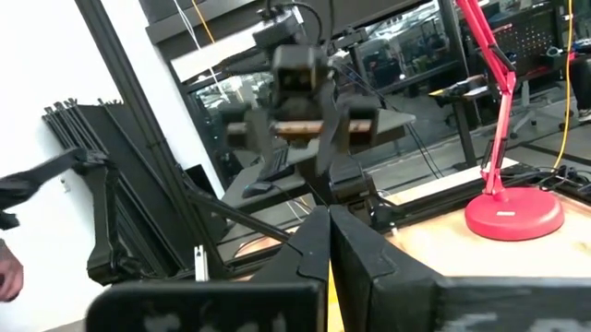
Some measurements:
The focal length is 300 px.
| depth margin the spot at pixel column 440, row 148 over the spot at pixel column 18, row 109 | 118 centimeters |
| nearer to lens (the spot at pixel column 364, row 184 / the spot at pixel column 455, row 109) | The spot at pixel column 364, row 184 |
| distance between the spot at pixel column 440, row 148 and the spot at pixel column 141, row 248 | 329 centimeters |
